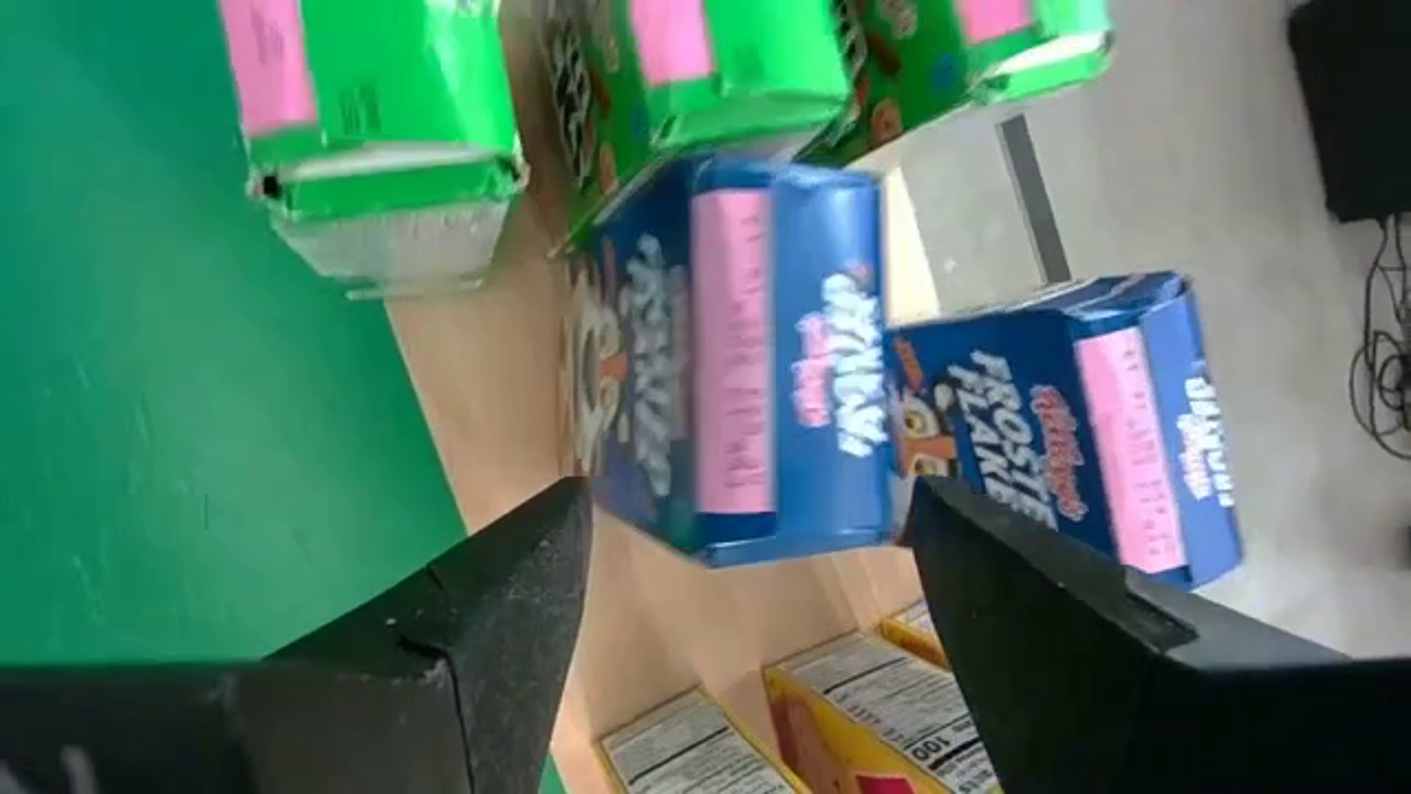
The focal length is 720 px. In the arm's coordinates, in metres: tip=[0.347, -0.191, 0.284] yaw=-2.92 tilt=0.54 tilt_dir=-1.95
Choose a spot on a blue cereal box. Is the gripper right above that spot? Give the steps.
Blue cereal box: pixel (733, 442)
Going straight down, the gripper lands at: (739, 509)
Gap right in the picture ~ -0.001 m
Gap up in the picture ~ 0.010 m
Picture right, in the arm's axes = (cos(yaw), sin(yaw)) = (cos(-2.92), sin(-2.92)) = (-0.976, -0.220)
Picture up, in the arm's axes = (-sin(yaw), cos(yaw)) = (0.220, -0.976)
Move = gap right * picture right + gap up * picture up = -0.001 * (-0.976, -0.220) + 0.010 * (0.220, -0.976) = (0.003, -0.010) m
New position = tip + move = (0.347, -0.191) + (0.003, -0.010) = (0.350, -0.201) m
Distance to move = sqrt(0.003**2 + (-0.010)**2) = 0.010 m
Lined up (within 0.02 m)? 0.010 < 0.02, so yes
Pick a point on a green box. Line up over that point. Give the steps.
Green box: pixel (684, 76)
Going straight down, the gripper lands at: (739, 509)
Gap right in the picture ~ -0.010 m
Gap up in the picture ~ 0.072 m
Picture right, in the arm's axes = (cos(yaw), sin(yaw)) = (cos(-2.92), sin(-2.92)) = (-0.976, -0.220)
Picture up, in the arm's axes = (-sin(yaw), cos(yaw)) = (0.220, -0.976)
Move = gap right * picture right + gap up * picture up = -0.010 * (-0.976, -0.220) + 0.072 * (0.220, -0.976) = (0.026, -0.068) m
New position = tip + move = (0.347, -0.191) + (0.026, -0.068) = (0.373, -0.259) m
Distance to move = sqrt(0.026**2 + (-0.068)**2) = 0.073 m
Lined up before the move (within 0.02 m)? 0.073 >= 0.02, so no
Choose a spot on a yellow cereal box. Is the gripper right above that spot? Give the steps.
Yellow cereal box: pixel (909, 629)
Going straight down, the gripper lands at: (739, 509)
Gap right in the picture ~ 0.114 m
Gap up in the picture ~ -0.055 m
Picture right, in the arm's axes = (cos(yaw), sin(yaw)) = (cos(-2.92), sin(-2.92)) = (-0.976, -0.220)
Picture up, in the arm's axes = (-sin(yaw), cos(yaw)) = (0.220, -0.976)
Move = gap right * picture right + gap up * picture up = 0.114 * (-0.976, -0.220) + (-0.055) * (0.220, -0.976) = (-0.123, 0.029) m
New position = tip + move = (0.347, -0.191) + (-0.123, 0.029) = (0.224, -0.162) m
Distance to move = sqrt((-0.123)**2 + 0.029**2) = 0.126 m
Lined up (within 0.02 m)? 0.126 >= 0.02, so no
